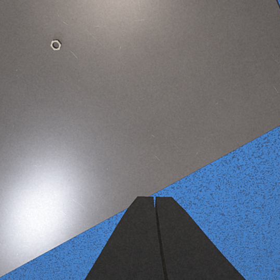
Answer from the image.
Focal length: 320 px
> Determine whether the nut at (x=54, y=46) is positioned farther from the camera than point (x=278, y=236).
no
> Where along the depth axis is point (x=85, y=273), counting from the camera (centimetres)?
182.3 centimetres
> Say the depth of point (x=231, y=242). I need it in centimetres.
169.6 centimetres
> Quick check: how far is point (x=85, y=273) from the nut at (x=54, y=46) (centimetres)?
173.8 centimetres
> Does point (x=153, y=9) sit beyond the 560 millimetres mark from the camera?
no
